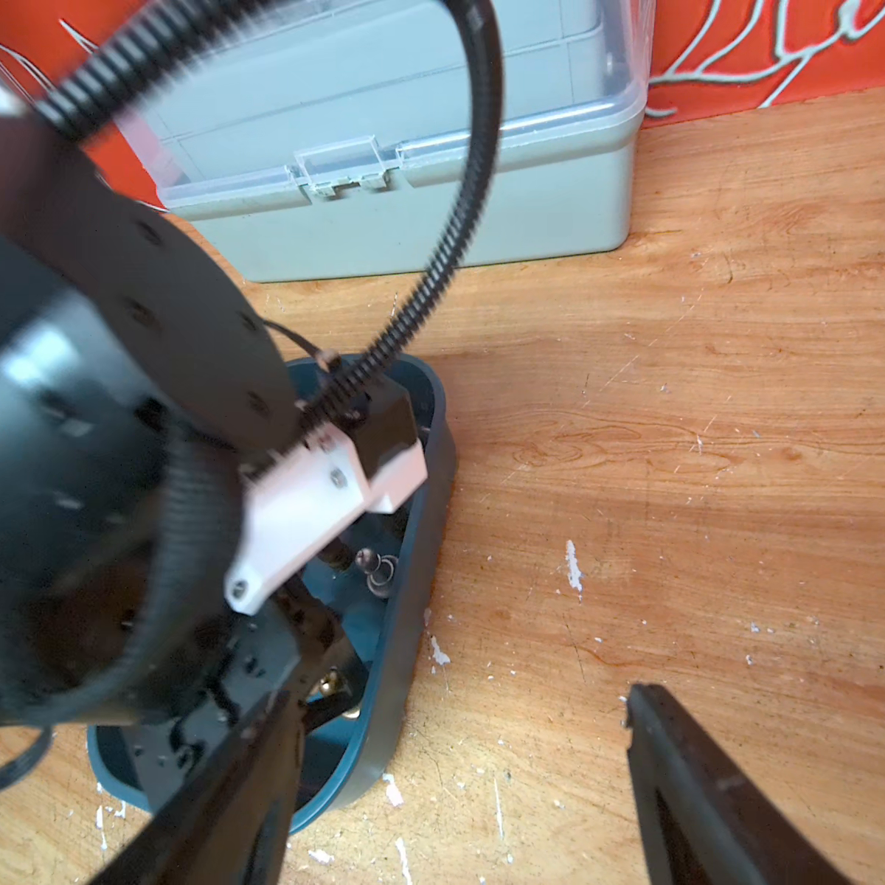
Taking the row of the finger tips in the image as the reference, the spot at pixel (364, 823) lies below it.
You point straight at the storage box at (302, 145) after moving 0.130 m left and 0.101 m up.
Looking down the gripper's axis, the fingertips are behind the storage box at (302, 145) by 0.382 m.
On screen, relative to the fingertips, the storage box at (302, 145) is higher.
